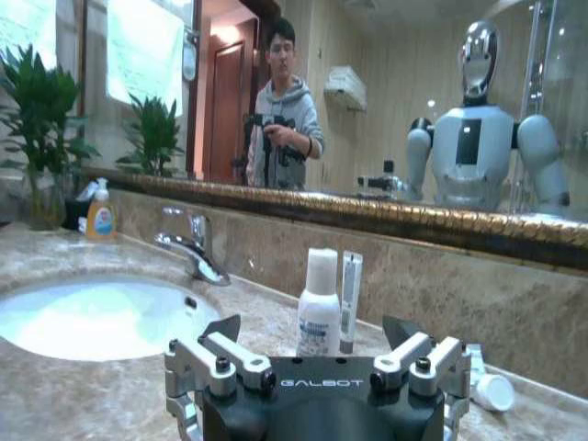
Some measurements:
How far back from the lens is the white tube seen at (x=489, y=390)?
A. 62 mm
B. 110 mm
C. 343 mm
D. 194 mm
C
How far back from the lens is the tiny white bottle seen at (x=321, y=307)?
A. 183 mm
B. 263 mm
B
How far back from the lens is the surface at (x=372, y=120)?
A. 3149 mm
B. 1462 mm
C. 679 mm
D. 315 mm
A
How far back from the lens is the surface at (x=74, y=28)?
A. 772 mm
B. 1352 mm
B
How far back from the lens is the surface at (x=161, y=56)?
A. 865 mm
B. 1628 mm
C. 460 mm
B
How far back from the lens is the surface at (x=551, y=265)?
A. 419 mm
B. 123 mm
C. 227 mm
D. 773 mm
A
